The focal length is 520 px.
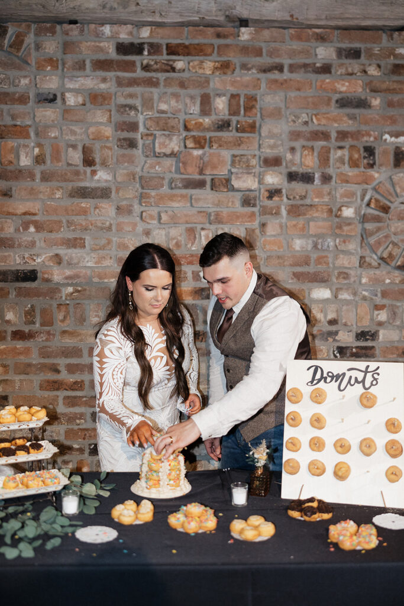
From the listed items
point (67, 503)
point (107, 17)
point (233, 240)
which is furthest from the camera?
point (107, 17)

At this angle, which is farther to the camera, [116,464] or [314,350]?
[314,350]

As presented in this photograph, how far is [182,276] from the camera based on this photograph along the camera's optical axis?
280cm

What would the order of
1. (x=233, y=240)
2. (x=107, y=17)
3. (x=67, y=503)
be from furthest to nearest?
(x=107, y=17) → (x=233, y=240) → (x=67, y=503)

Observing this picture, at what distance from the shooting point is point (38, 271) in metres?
2.76

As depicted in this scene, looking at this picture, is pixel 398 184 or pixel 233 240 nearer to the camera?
pixel 233 240

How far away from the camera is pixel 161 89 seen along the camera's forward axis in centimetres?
272

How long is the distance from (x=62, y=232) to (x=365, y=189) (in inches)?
64.8

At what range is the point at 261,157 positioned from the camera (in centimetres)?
277

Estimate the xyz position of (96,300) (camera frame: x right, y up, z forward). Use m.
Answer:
(-0.57, 0.01, 2.79)

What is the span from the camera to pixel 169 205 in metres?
2.76

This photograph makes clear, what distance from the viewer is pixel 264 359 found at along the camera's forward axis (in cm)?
198

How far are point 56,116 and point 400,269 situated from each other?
2.02 m

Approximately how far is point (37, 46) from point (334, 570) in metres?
2.71

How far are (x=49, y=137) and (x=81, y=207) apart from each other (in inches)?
15.8

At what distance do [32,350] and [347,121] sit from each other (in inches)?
82.9

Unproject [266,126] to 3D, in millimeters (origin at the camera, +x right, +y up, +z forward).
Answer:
(344, 939, 2758)

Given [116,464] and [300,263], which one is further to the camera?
[300,263]

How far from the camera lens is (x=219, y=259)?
212cm

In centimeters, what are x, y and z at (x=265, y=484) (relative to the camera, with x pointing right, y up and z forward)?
(21, -59, 169)

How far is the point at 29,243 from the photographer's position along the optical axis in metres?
2.75

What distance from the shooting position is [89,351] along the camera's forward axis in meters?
2.80

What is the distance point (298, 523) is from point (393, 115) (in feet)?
7.30
